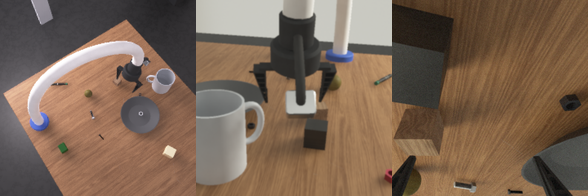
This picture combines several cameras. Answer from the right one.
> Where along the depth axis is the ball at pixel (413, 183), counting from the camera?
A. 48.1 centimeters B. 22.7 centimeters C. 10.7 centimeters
B
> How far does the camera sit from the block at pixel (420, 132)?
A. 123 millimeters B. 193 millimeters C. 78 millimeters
A
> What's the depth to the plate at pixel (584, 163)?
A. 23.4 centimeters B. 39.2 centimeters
A
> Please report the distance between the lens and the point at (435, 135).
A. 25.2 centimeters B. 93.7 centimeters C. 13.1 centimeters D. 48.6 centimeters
C
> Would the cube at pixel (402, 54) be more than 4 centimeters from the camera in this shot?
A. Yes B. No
A
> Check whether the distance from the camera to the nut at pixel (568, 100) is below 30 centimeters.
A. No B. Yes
B
